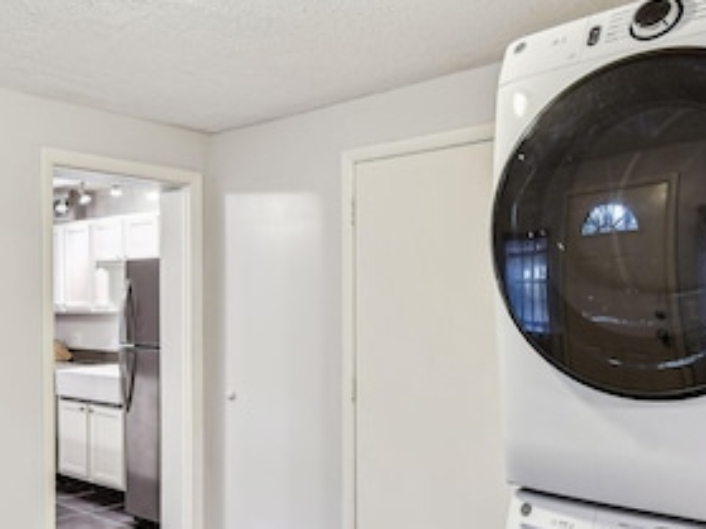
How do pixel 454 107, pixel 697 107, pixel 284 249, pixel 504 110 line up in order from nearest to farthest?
pixel 697 107 → pixel 504 110 → pixel 454 107 → pixel 284 249

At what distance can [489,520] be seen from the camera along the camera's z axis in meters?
2.92

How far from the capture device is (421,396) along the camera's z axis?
3.14 metres

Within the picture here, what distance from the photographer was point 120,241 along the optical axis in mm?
5798

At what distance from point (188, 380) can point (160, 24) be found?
1.95 m

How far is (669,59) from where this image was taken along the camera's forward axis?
143 cm

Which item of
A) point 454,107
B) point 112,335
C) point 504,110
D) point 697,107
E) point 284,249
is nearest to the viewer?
point 697,107

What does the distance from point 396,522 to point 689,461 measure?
203cm

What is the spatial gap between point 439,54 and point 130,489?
3.44 metres

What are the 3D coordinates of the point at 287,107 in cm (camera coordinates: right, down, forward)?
(-31, -74, 358)

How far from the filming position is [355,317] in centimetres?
339

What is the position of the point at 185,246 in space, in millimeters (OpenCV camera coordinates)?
(-874, -89, 3948)

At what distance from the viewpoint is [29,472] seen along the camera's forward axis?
10.7ft

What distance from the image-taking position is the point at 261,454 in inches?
148

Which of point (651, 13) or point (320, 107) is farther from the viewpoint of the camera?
point (320, 107)

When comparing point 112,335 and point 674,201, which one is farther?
point 112,335

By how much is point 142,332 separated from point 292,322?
54.2 inches

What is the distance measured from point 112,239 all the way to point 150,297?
1475 mm

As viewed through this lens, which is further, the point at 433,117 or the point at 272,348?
the point at 272,348

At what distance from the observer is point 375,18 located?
2500mm

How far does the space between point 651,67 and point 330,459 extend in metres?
2.50

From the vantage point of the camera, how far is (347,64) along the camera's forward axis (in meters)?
2.97

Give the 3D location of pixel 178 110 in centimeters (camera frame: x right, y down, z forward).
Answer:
(-83, -73, 361)
